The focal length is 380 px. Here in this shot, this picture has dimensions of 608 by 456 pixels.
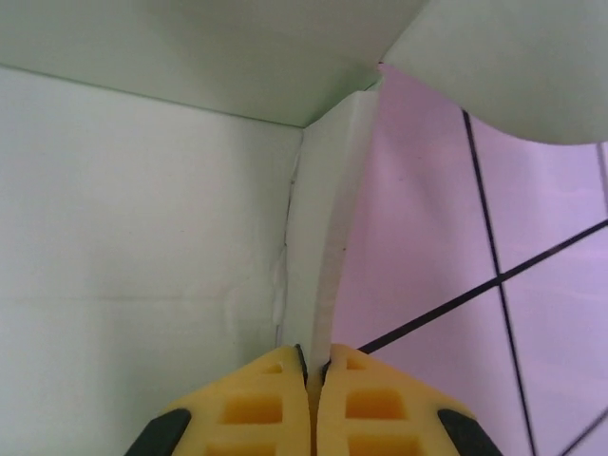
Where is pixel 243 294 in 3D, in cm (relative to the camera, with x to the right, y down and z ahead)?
(-1.8, 1.9, 11.2)

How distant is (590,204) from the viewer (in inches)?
7.78

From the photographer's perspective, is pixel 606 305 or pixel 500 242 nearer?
pixel 500 242

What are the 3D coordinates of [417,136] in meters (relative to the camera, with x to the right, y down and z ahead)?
(0.044, -0.037, 0.143)

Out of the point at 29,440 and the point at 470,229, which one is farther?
the point at 470,229

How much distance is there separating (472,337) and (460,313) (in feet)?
0.042

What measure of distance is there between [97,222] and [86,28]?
44 millimetres

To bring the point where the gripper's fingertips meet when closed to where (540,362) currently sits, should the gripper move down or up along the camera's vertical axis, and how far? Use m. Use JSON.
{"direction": "down", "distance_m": 0.028}

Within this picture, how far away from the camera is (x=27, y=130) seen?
88 millimetres

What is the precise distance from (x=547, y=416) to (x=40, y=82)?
23.8cm

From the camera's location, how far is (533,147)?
176mm

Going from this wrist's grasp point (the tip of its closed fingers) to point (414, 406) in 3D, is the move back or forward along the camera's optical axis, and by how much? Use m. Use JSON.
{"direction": "back", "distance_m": 0.029}

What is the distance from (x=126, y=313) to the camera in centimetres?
9.8

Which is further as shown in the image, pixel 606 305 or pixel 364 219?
pixel 606 305

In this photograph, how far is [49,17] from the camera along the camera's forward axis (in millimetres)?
74

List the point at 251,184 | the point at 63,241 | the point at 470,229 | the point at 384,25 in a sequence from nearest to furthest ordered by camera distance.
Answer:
the point at 384,25, the point at 63,241, the point at 251,184, the point at 470,229

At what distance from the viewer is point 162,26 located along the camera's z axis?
7.4cm

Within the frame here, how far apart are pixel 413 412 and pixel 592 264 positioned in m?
0.192

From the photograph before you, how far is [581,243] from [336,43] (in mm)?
187

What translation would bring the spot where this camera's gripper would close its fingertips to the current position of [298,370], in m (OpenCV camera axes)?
(-0.003, -0.006, -0.016)

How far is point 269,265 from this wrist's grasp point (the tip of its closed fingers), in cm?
3.5

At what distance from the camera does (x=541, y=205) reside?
17.8 cm

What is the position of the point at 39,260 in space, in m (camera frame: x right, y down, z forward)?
(-0.063, 0.007, 0.089)

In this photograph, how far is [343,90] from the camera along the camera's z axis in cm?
9.4

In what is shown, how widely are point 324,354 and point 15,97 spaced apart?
0.093 meters

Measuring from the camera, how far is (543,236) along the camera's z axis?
0.179 m

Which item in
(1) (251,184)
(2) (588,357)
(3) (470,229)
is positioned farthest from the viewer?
(2) (588,357)
